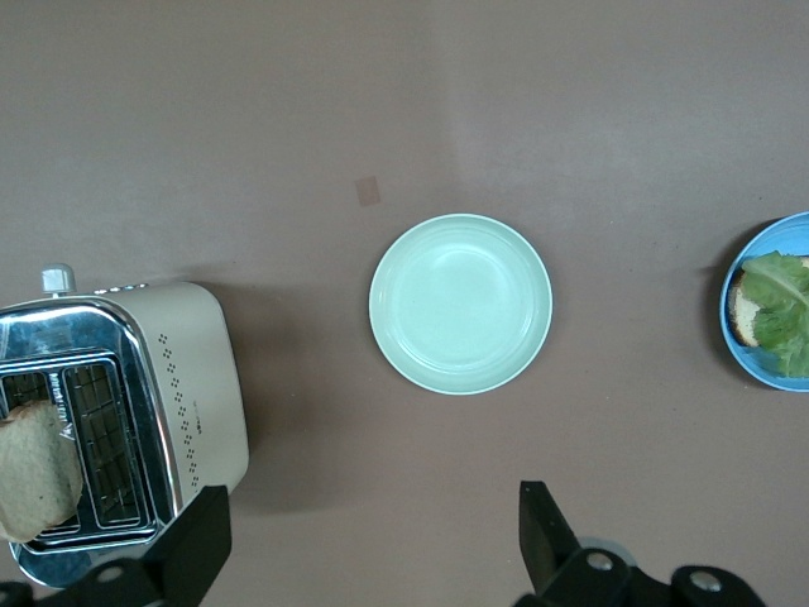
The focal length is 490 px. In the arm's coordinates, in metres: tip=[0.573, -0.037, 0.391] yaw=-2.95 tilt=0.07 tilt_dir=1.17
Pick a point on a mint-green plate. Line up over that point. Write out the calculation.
Mint-green plate: at (462, 302)
Where the gripper would land: (413, 313)
Error right in the image ≈ 0.054 m
Error up in the image ≈ 0.012 m
Image right, in the arm's axes = (cos(yaw), sin(yaw)) = (cos(-2.95), sin(-2.95)) = (-0.982, -0.190)
Image up, in the arm's axes = (-sin(yaw), cos(yaw)) = (0.190, -0.982)
Move = error right * image right + error up * image up = 0.054 * (-0.982, -0.190) + 0.012 * (0.190, -0.982) = (-0.051, -0.022) m
New position = tip + move = (0.573, -0.037) + (-0.051, -0.022) = (0.522, -0.059) m
Length of the move = sqrt((-0.051)^2 + (-0.022)^2) = 0.056 m
Already lined up (within 0.02 m)? 0.056 >= 0.02, so no
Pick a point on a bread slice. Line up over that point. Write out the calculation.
Bread slice: at (41, 468)
Where the gripper would land: (413, 313)
Error right in the image ≈ -0.299 m
Error up in the image ≈ -0.095 m
Image right, in the arm's axes = (cos(yaw), sin(yaw)) = (cos(-2.95), sin(-2.95)) = (-0.982, -0.190)
Image up, in the arm's axes = (-sin(yaw), cos(yaw)) = (0.190, -0.982)
Move = error right * image right + error up * image up = -0.299 * (-0.982, -0.190) + (-0.095) * (0.190, -0.982) = (0.276, 0.150) m
New position = tip + move = (0.573, -0.037) + (0.276, 0.150) = (0.849, 0.113) m
Length of the move = sqrt(0.276^2 + 0.150^2) = 0.314 m
Already lined up (within 0.02 m)? 0.314 >= 0.02, so no
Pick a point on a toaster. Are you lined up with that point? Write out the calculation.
Toaster: at (133, 363)
Where the gripper would land: (413, 313)
Error right in the image ≈ -0.218 m
Error up in the image ≈ -0.010 m
Image right, in the arm's axes = (cos(yaw), sin(yaw)) = (cos(-2.95), sin(-2.95)) = (-0.982, -0.190)
Image up, in the arm's axes = (-sin(yaw), cos(yaw)) = (0.190, -0.982)
Move = error right * image right + error up * image up = -0.218 * (-0.982, -0.190) + (-0.010) * (0.190, -0.982) = (0.212, 0.051) m
New position = tip + move = (0.573, -0.037) + (0.212, 0.051) = (0.785, 0.014) m
Length of the move = sqrt(0.212^2 + 0.051^2) = 0.218 m
Lined up (within 0.02 m)? 0.218 >= 0.02, so no
